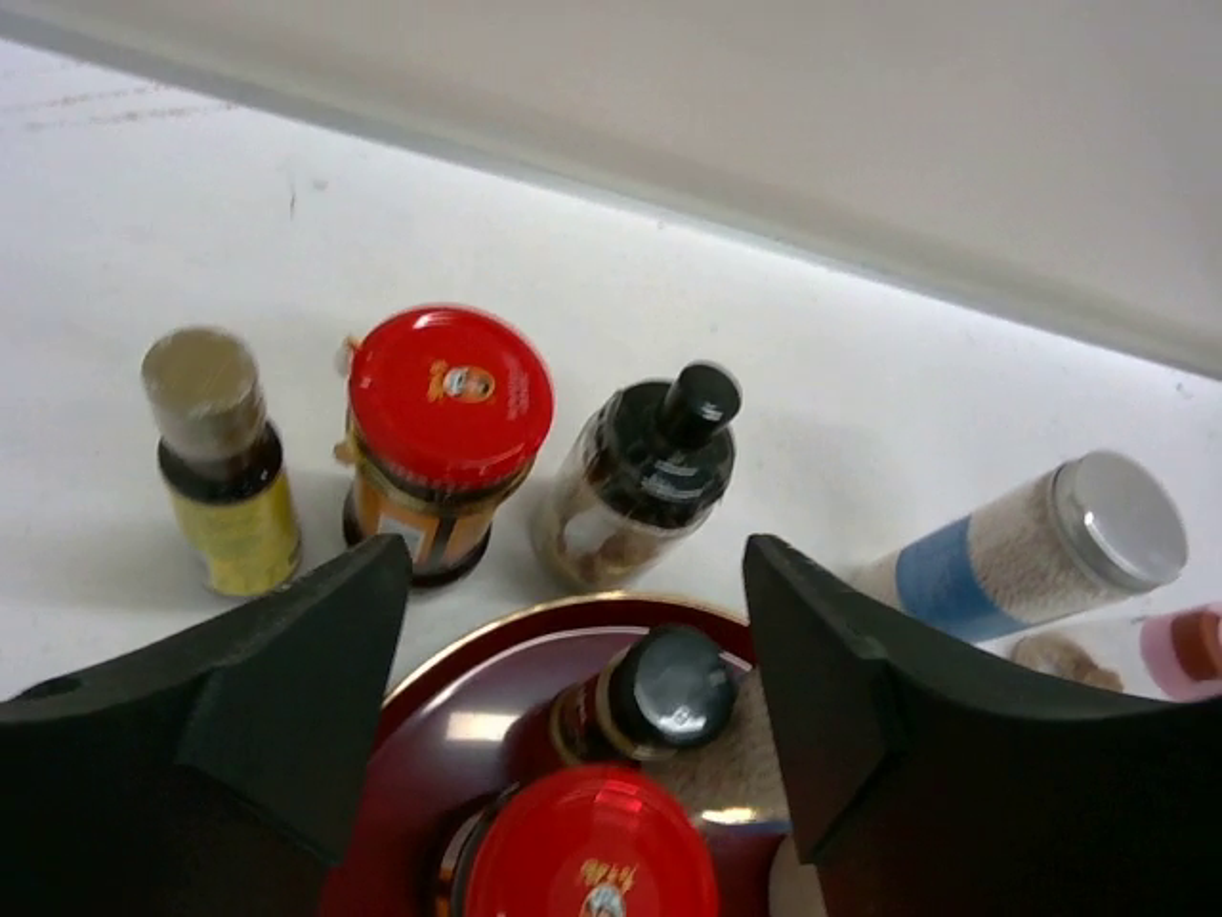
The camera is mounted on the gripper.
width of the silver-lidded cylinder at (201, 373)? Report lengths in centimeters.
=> Roughly 3 cm.
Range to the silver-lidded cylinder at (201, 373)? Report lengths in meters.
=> Depth: 0.20 m.
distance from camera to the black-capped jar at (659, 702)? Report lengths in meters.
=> Somewhere near 0.24 m.
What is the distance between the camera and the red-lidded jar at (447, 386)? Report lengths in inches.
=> Roughly 9 in from the viewpoint.
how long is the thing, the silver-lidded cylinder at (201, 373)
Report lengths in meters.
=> Best guess, 0.04 m.
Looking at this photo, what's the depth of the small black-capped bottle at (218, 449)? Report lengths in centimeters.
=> Somewhere near 21 cm.
